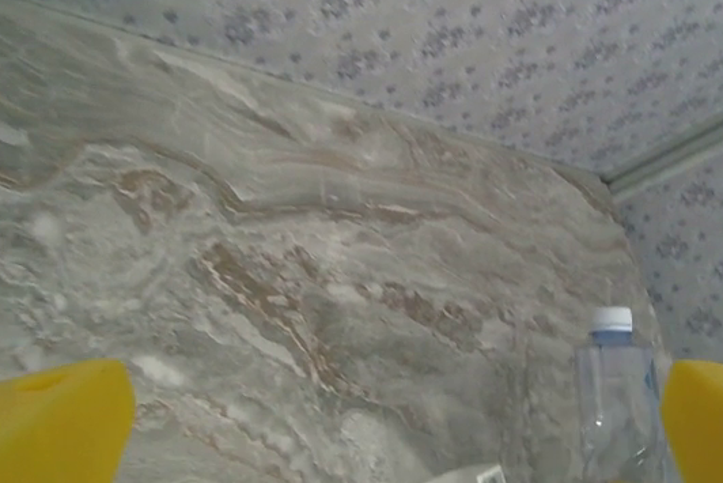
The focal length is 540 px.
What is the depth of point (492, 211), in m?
0.617
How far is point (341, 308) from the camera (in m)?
0.430
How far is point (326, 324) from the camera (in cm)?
41.5
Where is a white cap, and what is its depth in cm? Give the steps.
Pixel: (609, 319)
Opposite edges: (593, 319), (631, 319)
Apparent span = 631 - 593 = 38 px
Physical span ≈ 2.7 cm
Depth = focal length * physical span / apparent span = 540 * 2.7 / 38 = 38.4 cm
